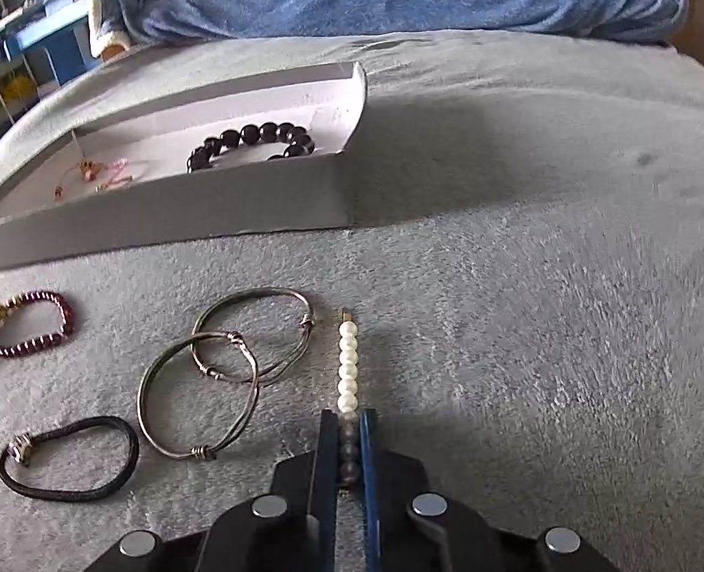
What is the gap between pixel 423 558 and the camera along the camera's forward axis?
0.215ft

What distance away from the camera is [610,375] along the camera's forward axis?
0.390ft

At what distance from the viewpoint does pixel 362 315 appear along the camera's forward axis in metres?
0.152

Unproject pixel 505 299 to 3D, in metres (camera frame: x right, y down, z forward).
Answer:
(0.057, 0.004, 0.149)

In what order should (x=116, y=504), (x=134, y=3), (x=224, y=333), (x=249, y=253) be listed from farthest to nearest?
1. (x=134, y=3)
2. (x=249, y=253)
3. (x=224, y=333)
4. (x=116, y=504)

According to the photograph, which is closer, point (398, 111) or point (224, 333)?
point (224, 333)

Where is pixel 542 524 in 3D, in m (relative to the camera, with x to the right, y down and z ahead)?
(0.050, 0.061, 0.089)

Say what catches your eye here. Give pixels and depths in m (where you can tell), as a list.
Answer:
- black hair tie (69, 456)
- pearl bar clip (348, 364): 0.127 m

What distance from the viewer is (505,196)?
0.202 meters

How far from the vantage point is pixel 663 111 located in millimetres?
315

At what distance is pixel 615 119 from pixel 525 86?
10.1 cm

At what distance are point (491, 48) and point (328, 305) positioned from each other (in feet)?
1.694

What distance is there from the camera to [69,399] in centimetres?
13.4

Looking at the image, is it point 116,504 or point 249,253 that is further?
point 249,253

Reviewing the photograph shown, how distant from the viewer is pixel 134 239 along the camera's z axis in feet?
0.653

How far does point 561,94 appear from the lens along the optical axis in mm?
339

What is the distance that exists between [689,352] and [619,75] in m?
0.475

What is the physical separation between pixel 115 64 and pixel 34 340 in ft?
2.641
